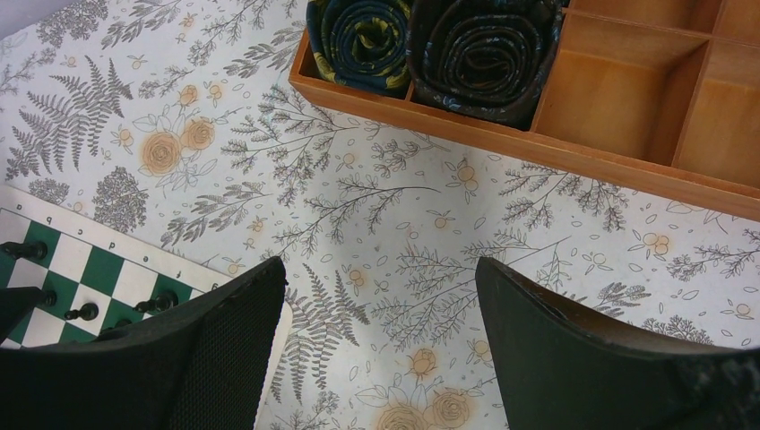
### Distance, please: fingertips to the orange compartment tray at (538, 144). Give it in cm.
Measured at the fingertips, my distance to the orange compartment tray at (538, 144) is 15.1 centimeters.

